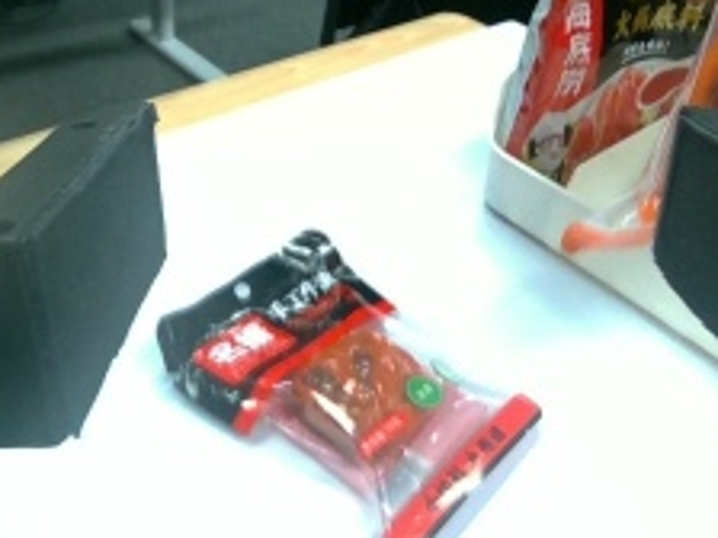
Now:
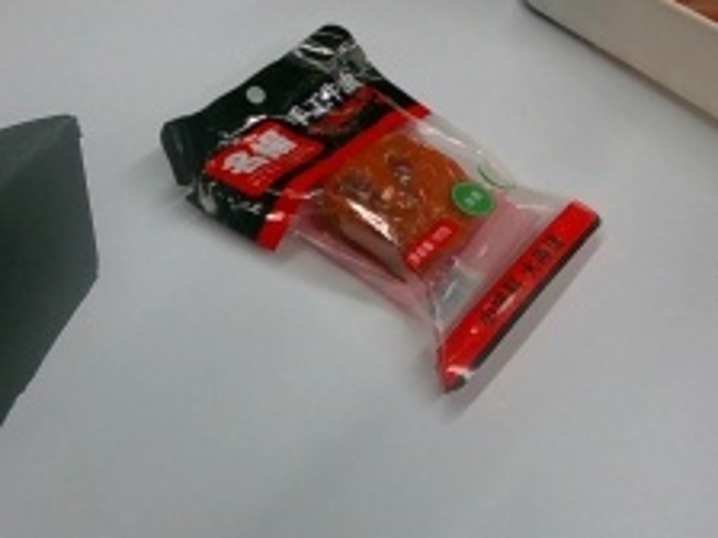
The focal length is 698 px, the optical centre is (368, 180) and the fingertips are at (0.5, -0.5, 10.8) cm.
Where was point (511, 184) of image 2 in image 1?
[460, 378]
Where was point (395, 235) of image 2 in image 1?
[351, 424]
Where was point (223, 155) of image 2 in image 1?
[210, 345]
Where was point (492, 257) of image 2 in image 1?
[441, 446]
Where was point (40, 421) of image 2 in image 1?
out of view
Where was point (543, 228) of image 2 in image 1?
[489, 420]
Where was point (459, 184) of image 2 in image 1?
[413, 377]
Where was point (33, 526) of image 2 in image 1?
out of view
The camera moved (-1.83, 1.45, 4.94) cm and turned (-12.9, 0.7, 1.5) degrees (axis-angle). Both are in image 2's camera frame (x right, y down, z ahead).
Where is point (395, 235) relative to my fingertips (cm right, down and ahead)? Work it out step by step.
Same point in image 1: (351, 424)
Lens distortion: small
Corrected for the turn = (351, 424) rotated by (12.9, -0.7, -1.5) degrees = (348, 258)
Shift in x = 348 − 395 = -47 px
Pixels from centre = 348 − 368 = -20 px
Depth = (focal length × move right − pixels from centre × move ahead) / shift = (698 × (-1.83) − (-20) × 4.94) / (-47) = (-1277.34 − (-98.8)) / (-47) = -1178.54 / (-47) = 25.1 cm
Right of the camera = (x − centre x) × depth / focal length = (395 − 368) × 25.1 / 698 = 1.0 cm
Down from the camera = (y − centre y) × depth / focal length = (235 − 180) × 25.1 / 698 = 2.0 cm
Offset = (right, down, depth) − fingertips = (1.0, 2.0, 25.1) − (0.5, -0.5, 10.8) = (0.5, 2.5, 14.3) cm
Between the fingers? no
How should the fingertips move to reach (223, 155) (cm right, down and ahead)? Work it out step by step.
Same point in image 1: (210, 345)
Lens distortion: small
Corrected for the turn = (210, 345) rotated by (12.9, -0.7, -1.5) degrees = (208, 189)
Shift in y = 189 − 155 = 34 px
Pixels from centre = 189 − 180 = 9 px
Depth = (focal length × move down − pixels from centre × move ahead) / shift = (698 × 1.45 − 9 × 4.94) / 34 = (1012.1 − 44.46) / 34 = 967.64 / 34 = 28.5 cm
Right of the camera = (x − centre x) × depth / focal length = (223 − 368) × 28.5 / 698 = -5.9 cm
Down from the camera = (y − centre y) × depth / focal length = (155 − 180) × 28.5 / 698 = -1.0 cm
Offset = (right, down, depth) − fingertips = (-5.9, -1.0, 28.5) − (0.5, -0.5, 10.8) = (-6.4, -0.5, 17.7) cm
Between the fingers? no
